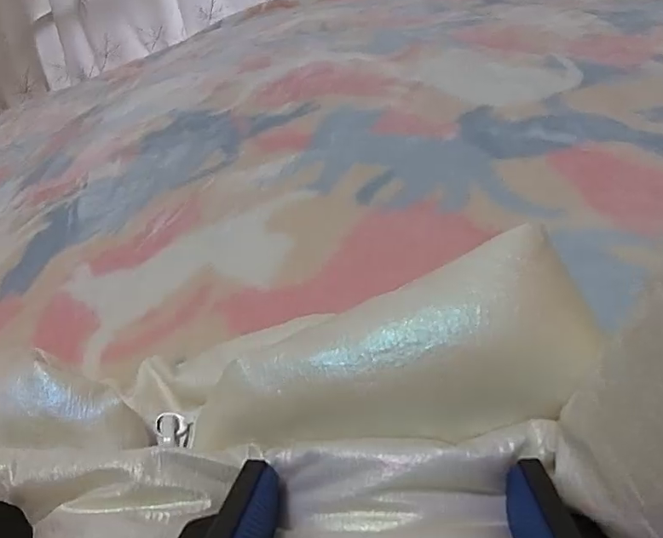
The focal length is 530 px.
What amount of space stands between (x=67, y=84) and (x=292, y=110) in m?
1.046

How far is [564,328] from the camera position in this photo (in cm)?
12.2

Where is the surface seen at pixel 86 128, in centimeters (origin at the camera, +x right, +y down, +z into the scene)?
(-27.8, -16.4, 53.4)

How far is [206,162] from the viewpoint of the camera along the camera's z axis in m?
0.356

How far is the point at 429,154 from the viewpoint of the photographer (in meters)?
0.285

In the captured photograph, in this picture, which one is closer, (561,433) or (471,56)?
(561,433)

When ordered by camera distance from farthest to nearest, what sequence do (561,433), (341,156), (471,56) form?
(471,56) → (341,156) → (561,433)

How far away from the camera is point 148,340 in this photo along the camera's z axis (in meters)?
0.219

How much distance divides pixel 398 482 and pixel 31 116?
97.6 centimetres

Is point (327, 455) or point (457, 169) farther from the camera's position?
point (457, 169)

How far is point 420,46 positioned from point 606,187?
0.935ft

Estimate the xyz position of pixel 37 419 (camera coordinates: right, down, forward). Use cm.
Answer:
(-9.4, 4.3, 14.0)

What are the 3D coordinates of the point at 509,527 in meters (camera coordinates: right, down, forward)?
(0.038, 0.055, 0.097)

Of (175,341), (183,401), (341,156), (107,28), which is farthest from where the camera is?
(107,28)

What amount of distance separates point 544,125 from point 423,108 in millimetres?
86

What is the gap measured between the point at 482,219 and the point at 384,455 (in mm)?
142

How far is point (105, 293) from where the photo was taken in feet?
0.857

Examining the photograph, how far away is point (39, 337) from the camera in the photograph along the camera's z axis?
25.0cm

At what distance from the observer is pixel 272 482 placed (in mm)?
111

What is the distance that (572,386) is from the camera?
0.388 ft

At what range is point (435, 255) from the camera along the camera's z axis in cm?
21.5

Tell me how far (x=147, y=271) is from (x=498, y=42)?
351 millimetres
